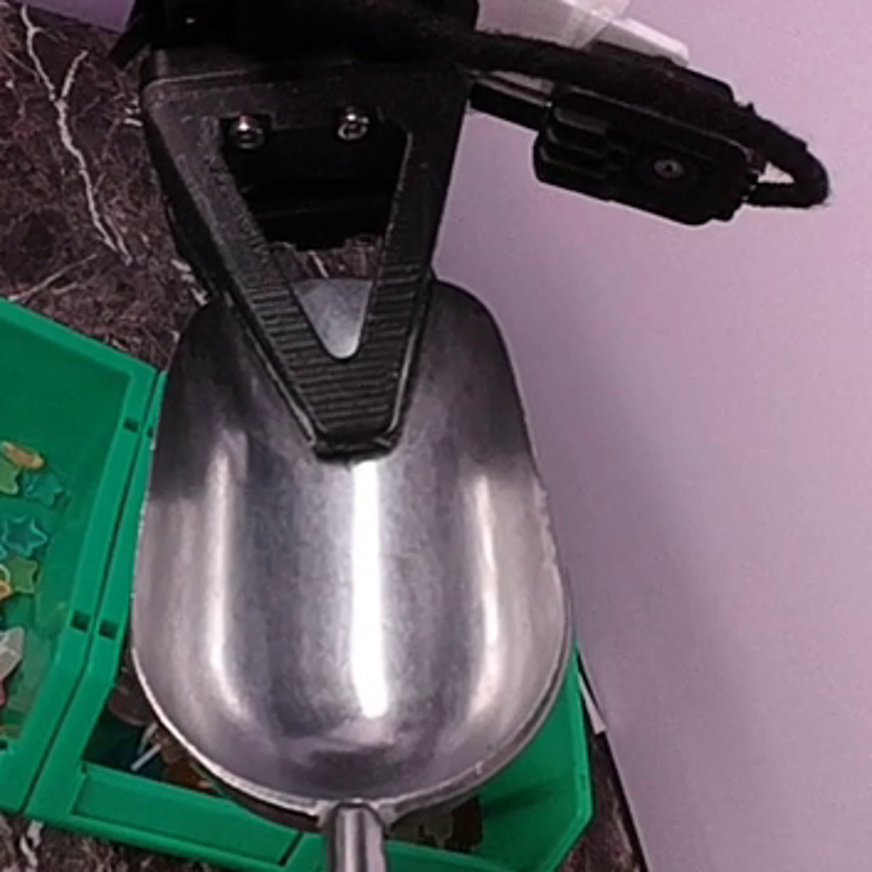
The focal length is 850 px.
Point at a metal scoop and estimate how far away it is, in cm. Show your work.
Position in the image: (352, 623)
Edge pixels: (156, 712), (559, 677)
Span in pixels = √((559 - 156)² + (712 - 677)²) = 405 px
True span ≈ 6.3 cm
Distance from the camera = focal length · true span / span in pixels = 850 · 6.3 / 405 = 13.2 cm
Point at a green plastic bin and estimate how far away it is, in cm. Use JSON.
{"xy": [6, 371], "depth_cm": 33.4}
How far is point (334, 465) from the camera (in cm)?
15.6
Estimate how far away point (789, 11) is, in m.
0.463
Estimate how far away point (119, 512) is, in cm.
30.2
